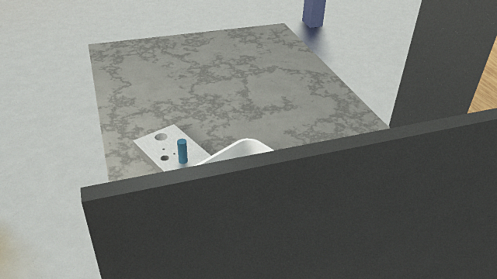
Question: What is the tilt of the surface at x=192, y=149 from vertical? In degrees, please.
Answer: 90 degrees.

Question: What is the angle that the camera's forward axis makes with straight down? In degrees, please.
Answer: 53 degrees.

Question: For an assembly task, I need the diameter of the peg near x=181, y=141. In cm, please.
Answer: 2.1 cm.

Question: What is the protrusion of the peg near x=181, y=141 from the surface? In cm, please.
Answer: 5.7 cm.

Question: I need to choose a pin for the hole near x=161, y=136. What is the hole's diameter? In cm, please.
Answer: 3.1 cm.

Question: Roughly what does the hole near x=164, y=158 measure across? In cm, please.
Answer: 2.1 cm.

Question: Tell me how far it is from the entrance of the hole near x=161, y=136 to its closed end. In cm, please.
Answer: 1.1 cm.

